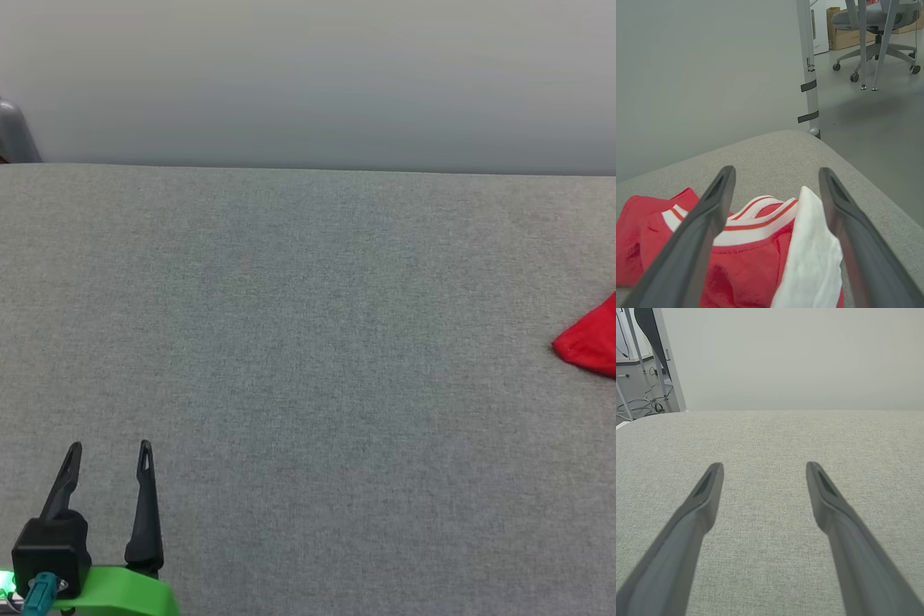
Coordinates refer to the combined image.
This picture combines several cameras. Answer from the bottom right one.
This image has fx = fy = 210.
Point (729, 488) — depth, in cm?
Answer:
25.8 cm.
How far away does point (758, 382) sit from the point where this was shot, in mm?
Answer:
662 mm or so.
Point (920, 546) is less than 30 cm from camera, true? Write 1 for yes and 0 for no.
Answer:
1
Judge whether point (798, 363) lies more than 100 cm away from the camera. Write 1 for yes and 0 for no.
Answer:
0
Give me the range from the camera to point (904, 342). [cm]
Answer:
Around 54.7 cm.
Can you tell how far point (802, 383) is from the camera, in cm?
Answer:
64.8 cm.
